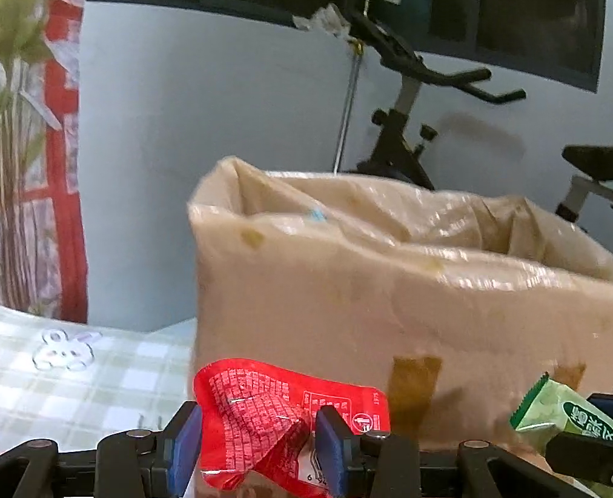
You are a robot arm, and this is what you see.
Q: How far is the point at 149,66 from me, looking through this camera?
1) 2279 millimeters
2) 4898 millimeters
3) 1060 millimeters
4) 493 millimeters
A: 3
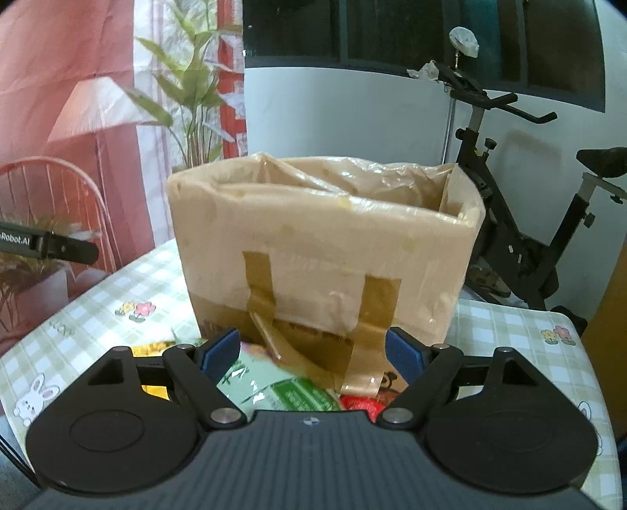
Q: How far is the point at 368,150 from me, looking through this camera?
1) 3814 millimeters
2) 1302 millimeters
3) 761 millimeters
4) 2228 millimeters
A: 2
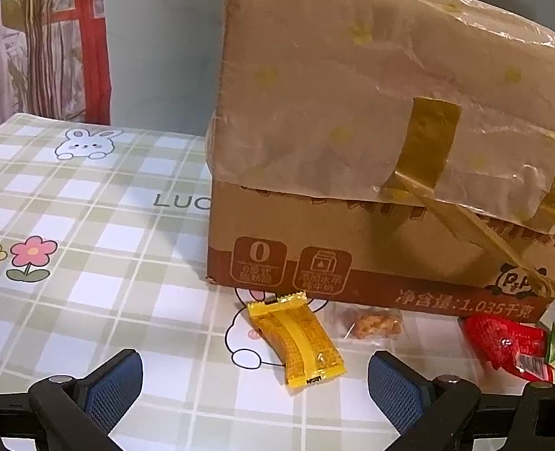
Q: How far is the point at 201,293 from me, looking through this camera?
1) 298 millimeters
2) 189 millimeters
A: 1
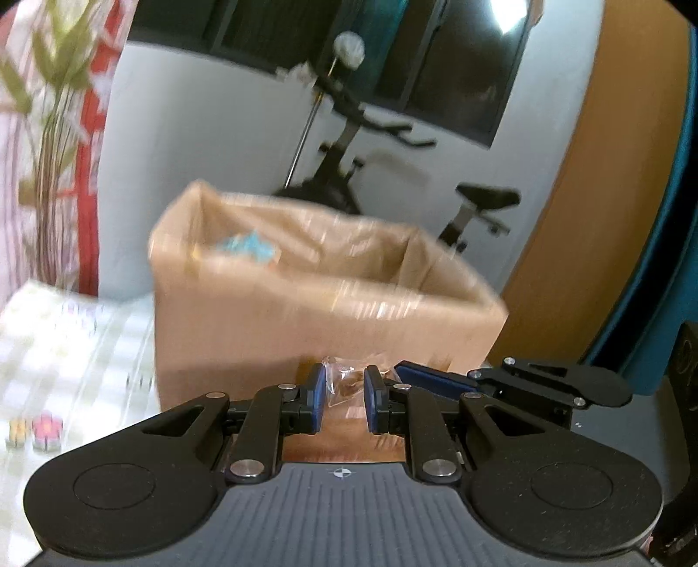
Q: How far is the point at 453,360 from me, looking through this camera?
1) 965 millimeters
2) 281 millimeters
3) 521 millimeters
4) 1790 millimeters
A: 2
